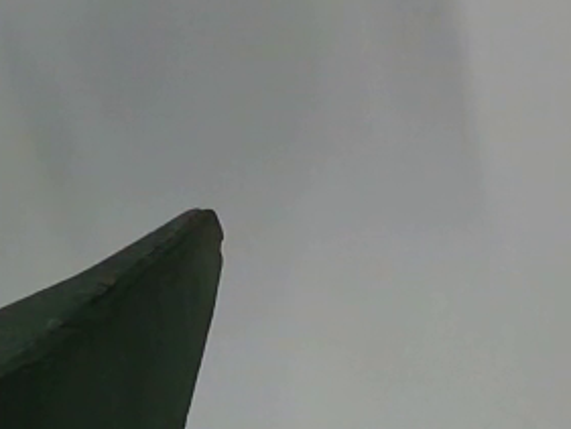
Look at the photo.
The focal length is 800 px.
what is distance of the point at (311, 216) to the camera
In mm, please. 265 mm
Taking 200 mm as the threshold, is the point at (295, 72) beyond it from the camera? Yes
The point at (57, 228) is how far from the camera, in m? 0.262 m
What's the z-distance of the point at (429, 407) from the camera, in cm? 28.3 cm
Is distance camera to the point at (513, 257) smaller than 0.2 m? No
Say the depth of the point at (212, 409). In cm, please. 27.8 cm
